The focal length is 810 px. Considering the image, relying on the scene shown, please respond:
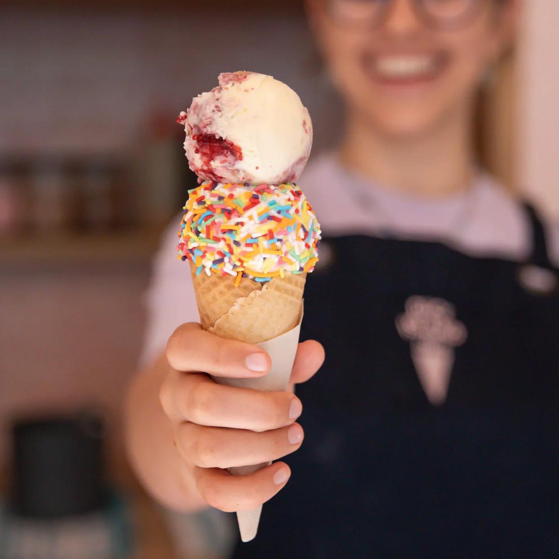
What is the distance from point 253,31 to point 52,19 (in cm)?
37

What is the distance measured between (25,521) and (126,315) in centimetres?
44

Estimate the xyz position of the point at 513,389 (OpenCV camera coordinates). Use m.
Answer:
(0.24, 0.11, 0.84)

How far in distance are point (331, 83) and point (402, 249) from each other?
1.52 ft

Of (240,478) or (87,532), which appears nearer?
(240,478)

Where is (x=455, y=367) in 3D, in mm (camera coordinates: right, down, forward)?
(169, 84, 782)

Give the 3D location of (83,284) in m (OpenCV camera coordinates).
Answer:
(-0.38, 0.01, 1.59)

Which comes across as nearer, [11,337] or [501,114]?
[501,114]

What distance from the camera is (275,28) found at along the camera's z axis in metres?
1.53

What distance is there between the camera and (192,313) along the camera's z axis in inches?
17.8

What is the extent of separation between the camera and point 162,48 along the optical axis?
1.52 m

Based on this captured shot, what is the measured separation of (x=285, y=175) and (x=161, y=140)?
107cm

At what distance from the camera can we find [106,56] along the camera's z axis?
153cm

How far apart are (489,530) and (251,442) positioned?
0.51m

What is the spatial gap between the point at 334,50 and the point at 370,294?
11.0 inches

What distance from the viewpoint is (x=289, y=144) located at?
390 millimetres

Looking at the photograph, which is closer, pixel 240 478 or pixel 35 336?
pixel 240 478

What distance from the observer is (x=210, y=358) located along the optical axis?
379 mm

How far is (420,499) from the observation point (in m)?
0.77

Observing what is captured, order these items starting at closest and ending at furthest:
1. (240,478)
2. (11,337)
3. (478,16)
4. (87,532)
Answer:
(240,478), (478,16), (87,532), (11,337)

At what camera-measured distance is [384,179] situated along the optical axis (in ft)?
2.99

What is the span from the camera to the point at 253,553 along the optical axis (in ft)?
2.64

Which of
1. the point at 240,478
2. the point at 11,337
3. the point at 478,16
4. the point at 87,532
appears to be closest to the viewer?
the point at 240,478
